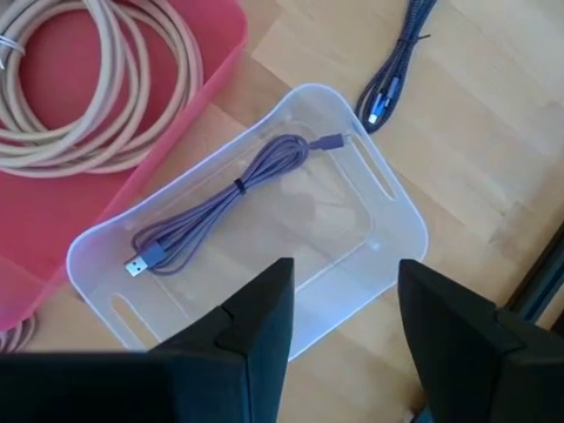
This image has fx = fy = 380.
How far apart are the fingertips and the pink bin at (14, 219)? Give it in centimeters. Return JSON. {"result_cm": 29.7}
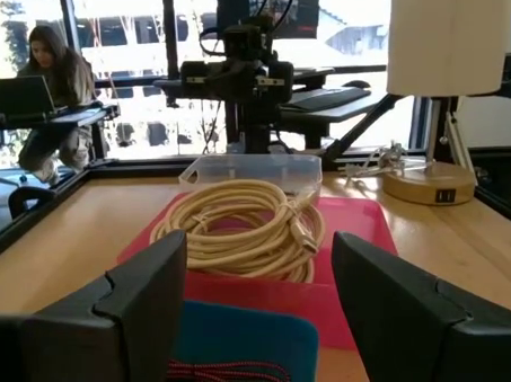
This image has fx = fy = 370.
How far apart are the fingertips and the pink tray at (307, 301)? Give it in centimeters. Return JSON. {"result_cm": 20.9}
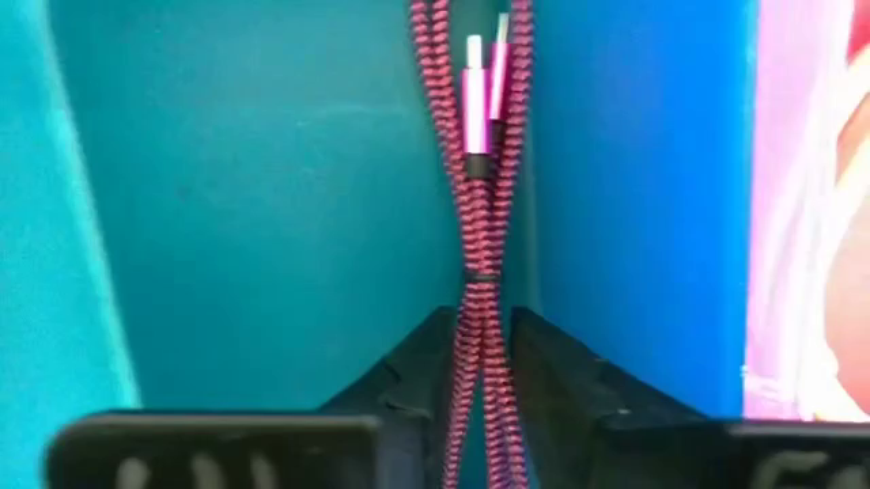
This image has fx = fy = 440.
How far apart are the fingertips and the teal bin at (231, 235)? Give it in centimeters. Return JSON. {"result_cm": 6.7}
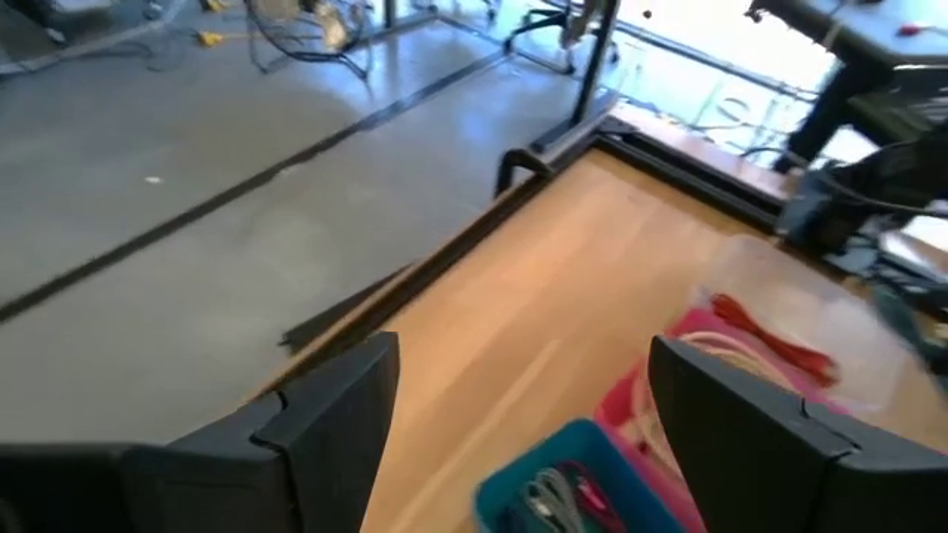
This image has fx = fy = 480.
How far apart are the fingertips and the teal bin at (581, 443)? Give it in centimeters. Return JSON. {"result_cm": 34.3}
